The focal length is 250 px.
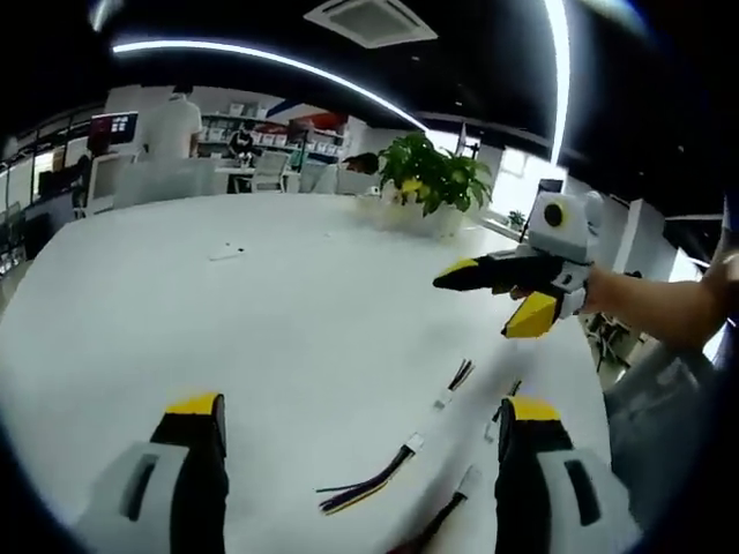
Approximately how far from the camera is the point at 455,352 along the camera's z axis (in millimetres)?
248

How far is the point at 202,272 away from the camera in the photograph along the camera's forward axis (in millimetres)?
273

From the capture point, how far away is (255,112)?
12.682 feet

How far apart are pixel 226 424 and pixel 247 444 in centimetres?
2.1

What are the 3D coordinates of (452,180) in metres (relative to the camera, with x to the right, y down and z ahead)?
(0.244, -0.305, 0.622)

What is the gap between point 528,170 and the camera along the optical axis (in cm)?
423.0

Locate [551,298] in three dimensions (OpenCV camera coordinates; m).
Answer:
(0.140, 0.009, 0.146)

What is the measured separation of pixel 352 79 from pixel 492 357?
5385 millimetres

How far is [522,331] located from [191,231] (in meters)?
0.545

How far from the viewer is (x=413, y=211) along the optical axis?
0.683 m

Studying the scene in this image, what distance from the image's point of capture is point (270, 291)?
0.904 feet

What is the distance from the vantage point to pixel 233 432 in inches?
4.66

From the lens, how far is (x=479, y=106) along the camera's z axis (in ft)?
11.582

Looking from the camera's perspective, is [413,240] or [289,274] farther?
[413,240]

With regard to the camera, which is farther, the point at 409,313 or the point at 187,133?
the point at 187,133

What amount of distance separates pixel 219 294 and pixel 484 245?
94.3 cm

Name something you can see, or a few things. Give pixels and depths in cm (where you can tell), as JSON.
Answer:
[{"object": "tabletop", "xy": [254, 312], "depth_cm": 23.4}, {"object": "cables", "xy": [367, 485]}, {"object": "potted plant", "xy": [430, 179], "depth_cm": 62.7}]

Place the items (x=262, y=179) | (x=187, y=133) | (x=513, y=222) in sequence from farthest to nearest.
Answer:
(x=513, y=222)
(x=262, y=179)
(x=187, y=133)
